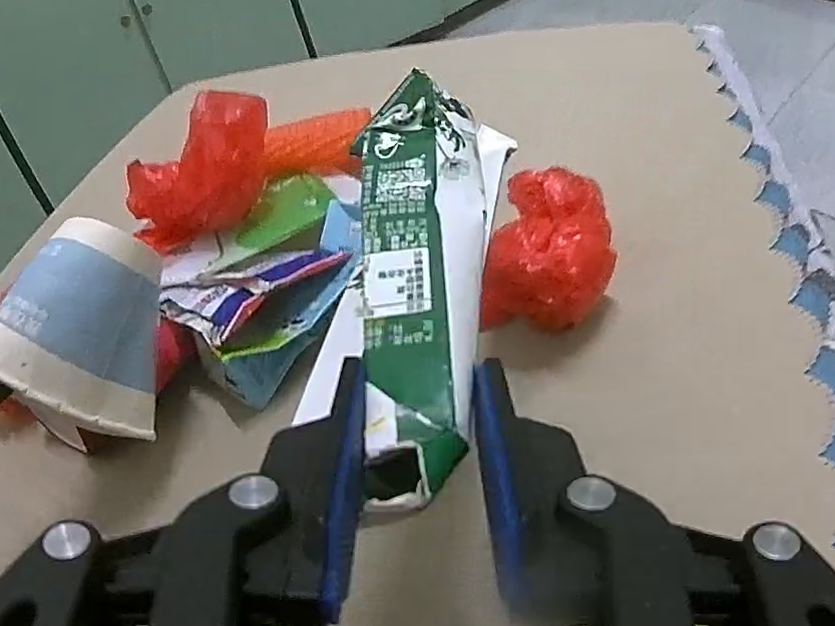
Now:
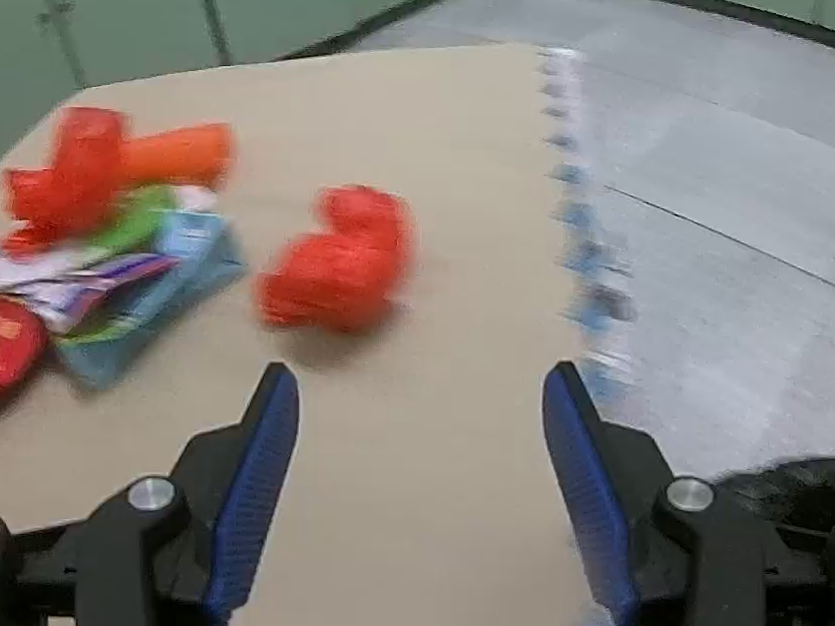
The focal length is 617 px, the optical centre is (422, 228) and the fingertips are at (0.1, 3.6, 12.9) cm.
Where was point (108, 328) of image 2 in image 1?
[270, 336]
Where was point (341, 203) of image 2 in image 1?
[545, 187]
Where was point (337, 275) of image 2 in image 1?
[551, 265]
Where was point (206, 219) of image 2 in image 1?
[362, 212]
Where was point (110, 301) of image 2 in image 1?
[269, 306]
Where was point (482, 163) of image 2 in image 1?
[664, 144]
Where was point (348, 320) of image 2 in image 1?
[564, 314]
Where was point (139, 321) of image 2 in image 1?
[303, 327]
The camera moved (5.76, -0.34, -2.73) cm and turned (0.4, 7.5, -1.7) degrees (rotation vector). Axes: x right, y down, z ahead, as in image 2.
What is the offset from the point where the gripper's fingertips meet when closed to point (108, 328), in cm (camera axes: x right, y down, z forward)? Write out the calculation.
Match in image 1: (270, 336)
Lens distortion: too large to triangulate
Depth by eye ≈ 27.8 cm
Right of the camera ≈ -15.8 cm
Down from the camera ≈ 5.0 cm
From the fingertips = (right, down, depth) - fingertips = (-15.8, 5.0, 27.8) - (0.1, 3.6, 12.9) = (-15.9, 1.4, 14.9) cm
Between the fingers? no
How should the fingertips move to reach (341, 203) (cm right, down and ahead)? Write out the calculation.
Match in image 1: (545, 187)
Lens distortion: small
With the camera's turn undone = (545, 187) rotated by (-0.4, -7.5, 1.7) degrees = (464, 194)
Shift in x = 464 - 341 = 123 px
Pixels from centre = 464 - 422 = 42 px
Depth = (focal length · move right - pixels from centre · move ahead) / shift = (617 · 5.76 - 42 · (-2.73)) / 123 = (3553.92 - (-114.66)) / 123 = 3668.58 / 123 = 29.8 cm
Right of the camera = (x - centre x) · depth / focal length = (341 - 422) · 29.8 / 617 = -3.9 cm
Down from the camera = (y - centre y) · depth / focal length = (203 - 228) · 29.8 / 617 = -1.2 cm
From the fingertips = (right, down, depth) - fingertips = (-3.9, -1.2, 29.8) - (0.1, 3.6, 12.9) = (-4.0, -4.8, 16.9) cm
Between the fingers? no
